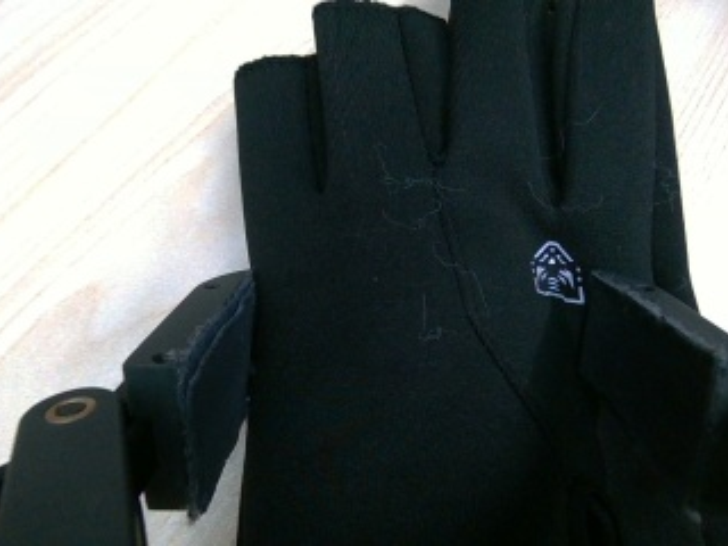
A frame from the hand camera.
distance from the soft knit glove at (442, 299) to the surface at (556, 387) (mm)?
roughly 27 mm

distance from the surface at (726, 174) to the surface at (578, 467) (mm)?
roughly 96 mm

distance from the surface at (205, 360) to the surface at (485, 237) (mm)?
roughly 56 mm

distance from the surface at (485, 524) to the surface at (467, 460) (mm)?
roughly 11 mm

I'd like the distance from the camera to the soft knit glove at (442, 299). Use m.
roughly 0.09 m

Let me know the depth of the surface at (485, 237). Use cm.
roughly 10 cm

